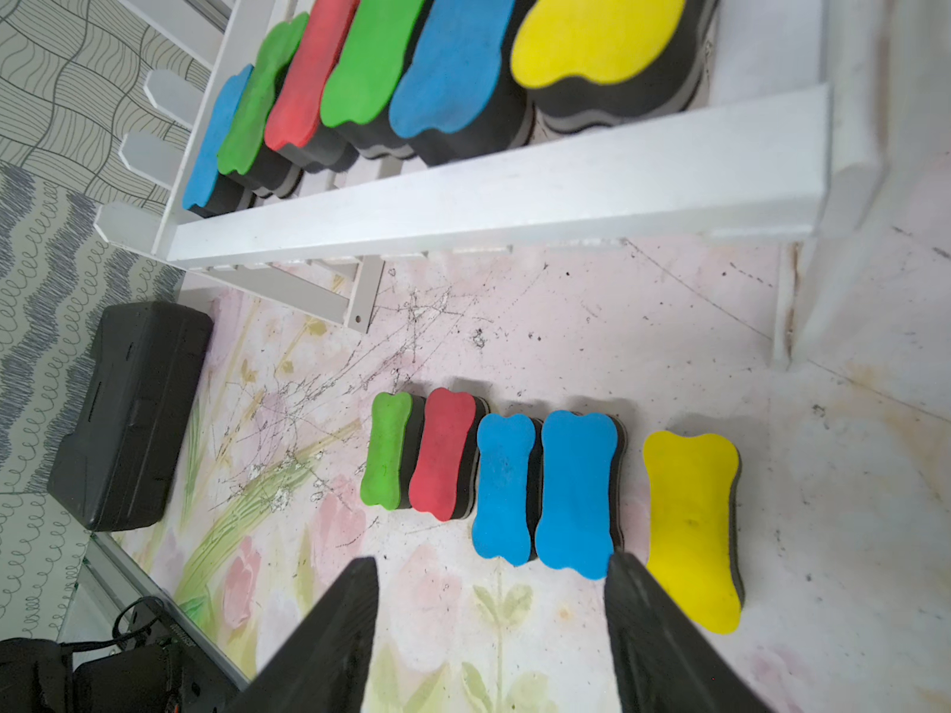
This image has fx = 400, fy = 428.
**Question:** Before grasping the yellow-topped eraser @ (690, 524), should you move the gripper right? Yes or no?
**Answer:** yes

**Question:** From where this photo was taken, how far away is the yellow-topped eraser @ (690, 524)? (Unit: inches) Roughly is fine. Just the number.
**Answer:** 7

